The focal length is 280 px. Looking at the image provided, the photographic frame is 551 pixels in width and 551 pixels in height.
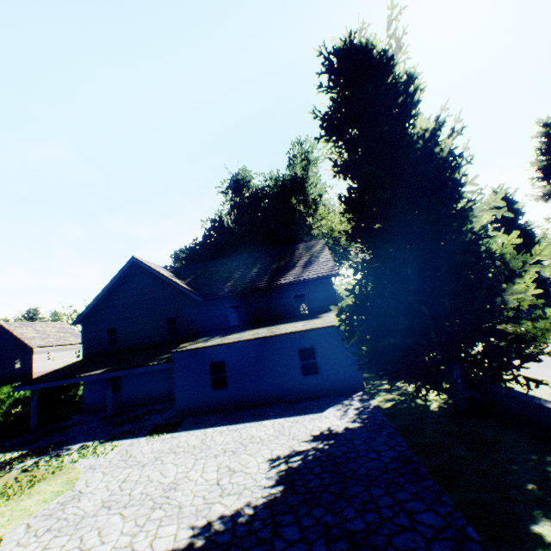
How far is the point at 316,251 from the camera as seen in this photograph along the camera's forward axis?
2389 centimetres

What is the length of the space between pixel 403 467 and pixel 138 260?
71.0 feet

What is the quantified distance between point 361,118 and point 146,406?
21176 mm

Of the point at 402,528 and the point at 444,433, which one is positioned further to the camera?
the point at 444,433

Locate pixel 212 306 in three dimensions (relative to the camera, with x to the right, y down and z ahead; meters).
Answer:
(-4.84, 2.40, 21.08)

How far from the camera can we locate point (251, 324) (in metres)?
19.9

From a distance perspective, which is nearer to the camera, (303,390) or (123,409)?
(303,390)

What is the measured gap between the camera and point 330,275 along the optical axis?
19.9 m

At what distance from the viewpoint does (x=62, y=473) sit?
9.76 m

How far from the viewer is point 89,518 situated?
21.8ft

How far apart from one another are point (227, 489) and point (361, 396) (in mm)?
8009

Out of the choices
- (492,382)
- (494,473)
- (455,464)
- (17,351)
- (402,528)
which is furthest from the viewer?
(17,351)

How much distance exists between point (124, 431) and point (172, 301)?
32.3 ft

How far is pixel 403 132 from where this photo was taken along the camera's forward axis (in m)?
8.93

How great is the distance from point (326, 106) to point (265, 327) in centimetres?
1244

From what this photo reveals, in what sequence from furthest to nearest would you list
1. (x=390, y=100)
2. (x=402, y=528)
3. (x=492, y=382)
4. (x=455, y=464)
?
(x=390, y=100) > (x=492, y=382) > (x=455, y=464) > (x=402, y=528)

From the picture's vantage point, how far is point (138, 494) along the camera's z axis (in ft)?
24.2

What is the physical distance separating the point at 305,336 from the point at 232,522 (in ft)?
32.1

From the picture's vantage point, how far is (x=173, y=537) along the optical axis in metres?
5.48

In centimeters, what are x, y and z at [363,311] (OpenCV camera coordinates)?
(292, 118, 911)

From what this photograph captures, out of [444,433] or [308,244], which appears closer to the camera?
[444,433]

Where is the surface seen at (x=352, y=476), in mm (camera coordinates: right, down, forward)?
(1833, 4783, 6555)

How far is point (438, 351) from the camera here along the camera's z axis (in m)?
7.60
